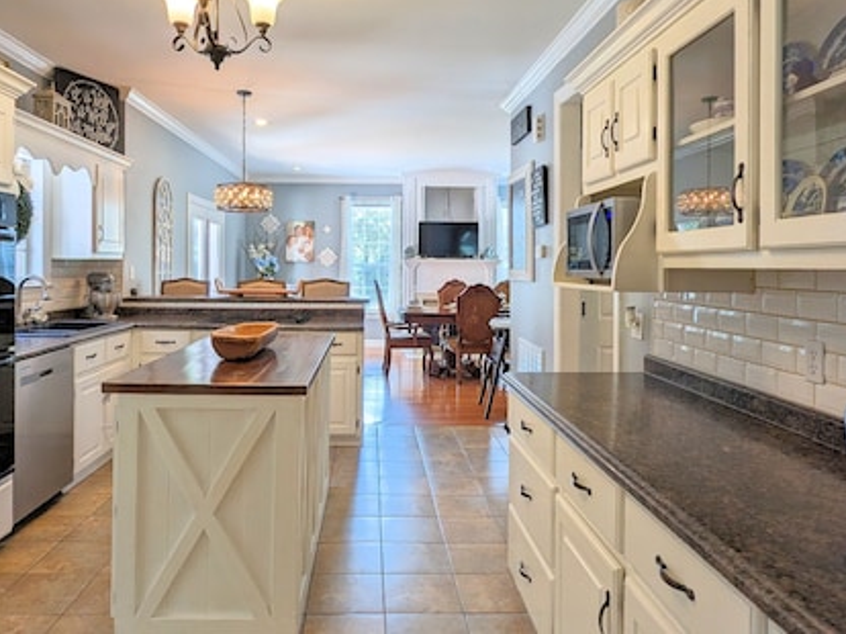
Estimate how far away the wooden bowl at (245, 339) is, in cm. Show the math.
Endpoints: (210, 341), (279, 327)
Physical size ≈ 28.0 cm
Size in pixels = √((279 − 210)² + (341 − 327)²) = 70 px
Focal length ≈ 610 px
Depth = focal length × physical size / size in pixels = 610 × 28.0 / 70 = 244.0 cm
